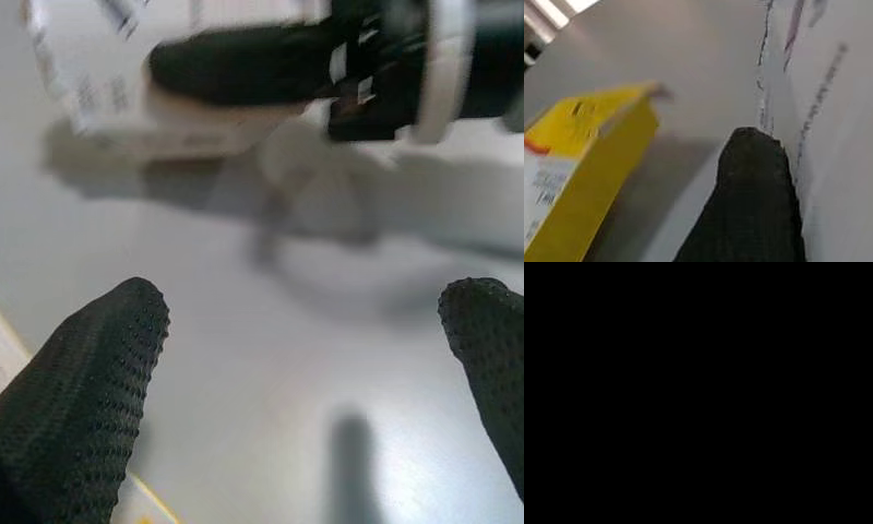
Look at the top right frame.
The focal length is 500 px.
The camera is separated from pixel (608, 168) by 20.9 cm.
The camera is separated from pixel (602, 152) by 20.8 cm.
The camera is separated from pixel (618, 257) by 22.5 cm.
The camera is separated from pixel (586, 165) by 20.2 cm.
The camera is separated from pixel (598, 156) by 20.7 cm.
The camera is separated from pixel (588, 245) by 20.0 cm.
